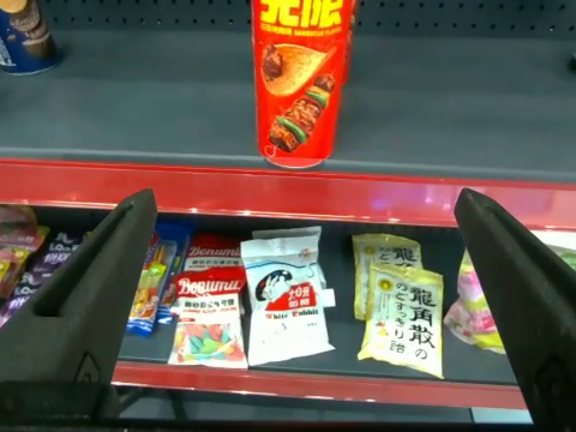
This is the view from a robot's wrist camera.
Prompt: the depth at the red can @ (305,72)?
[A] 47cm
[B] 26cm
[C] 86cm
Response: B

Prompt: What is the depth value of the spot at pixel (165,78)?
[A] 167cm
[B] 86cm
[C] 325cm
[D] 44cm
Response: D

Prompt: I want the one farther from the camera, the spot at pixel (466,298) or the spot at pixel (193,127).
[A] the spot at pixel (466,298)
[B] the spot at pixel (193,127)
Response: A

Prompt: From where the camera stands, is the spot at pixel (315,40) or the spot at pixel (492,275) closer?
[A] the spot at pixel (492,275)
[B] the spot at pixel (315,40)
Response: A

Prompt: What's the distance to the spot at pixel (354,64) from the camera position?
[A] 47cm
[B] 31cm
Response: A

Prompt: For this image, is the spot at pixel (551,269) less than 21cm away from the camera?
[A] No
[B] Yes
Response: B

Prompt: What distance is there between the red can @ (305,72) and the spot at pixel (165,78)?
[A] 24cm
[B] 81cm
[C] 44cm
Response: A

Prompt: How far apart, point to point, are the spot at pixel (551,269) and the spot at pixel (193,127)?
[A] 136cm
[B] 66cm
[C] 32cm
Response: C

